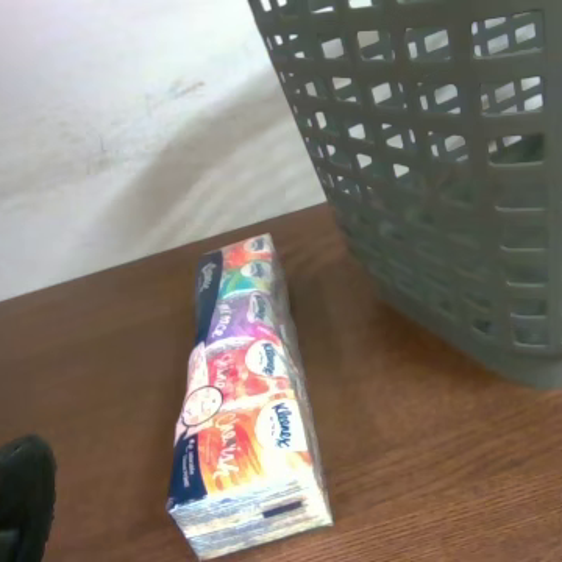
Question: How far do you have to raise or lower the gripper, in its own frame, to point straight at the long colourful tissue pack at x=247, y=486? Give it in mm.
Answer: Down: 124 millimetres

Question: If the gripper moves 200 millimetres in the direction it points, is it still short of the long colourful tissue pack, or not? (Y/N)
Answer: N

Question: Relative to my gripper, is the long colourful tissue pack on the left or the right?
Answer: Left

